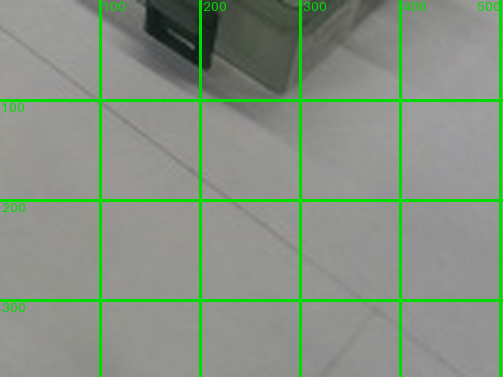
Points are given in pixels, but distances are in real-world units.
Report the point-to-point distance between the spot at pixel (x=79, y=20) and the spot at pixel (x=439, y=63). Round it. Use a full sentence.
Measured in 3D, the distance from the spot at pixel (x=79, y=20) to the spot at pixel (x=439, y=63) is 5 inches.

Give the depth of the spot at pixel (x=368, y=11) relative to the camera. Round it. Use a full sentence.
From the lens, the spot at pixel (x=368, y=11) is about 10 inches away.

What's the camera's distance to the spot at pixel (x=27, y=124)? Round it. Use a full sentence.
In this image, the depth of the spot at pixel (x=27, y=124) is roughly 9 inches.

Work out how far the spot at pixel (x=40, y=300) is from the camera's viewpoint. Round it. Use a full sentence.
Measured from the camera, the spot at pixel (x=40, y=300) is 8 inches away.

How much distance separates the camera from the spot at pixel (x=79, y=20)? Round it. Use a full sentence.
The spot at pixel (x=79, y=20) lies at roughly 10 inches from the camera.

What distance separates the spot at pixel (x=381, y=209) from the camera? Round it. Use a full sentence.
The picture puts the spot at pixel (x=381, y=209) at a depth of 9 inches.

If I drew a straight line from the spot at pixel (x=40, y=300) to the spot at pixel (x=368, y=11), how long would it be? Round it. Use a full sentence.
The distance separating the spot at pixel (x=40, y=300) and the spot at pixel (x=368, y=11) is roughly 6 inches.

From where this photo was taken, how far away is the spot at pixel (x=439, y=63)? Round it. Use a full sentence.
The camera is separated from the spot at pixel (x=439, y=63) by 10 inches.

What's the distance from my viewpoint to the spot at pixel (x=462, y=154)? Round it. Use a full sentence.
The spot at pixel (x=462, y=154) sits 9 inches from the camera.

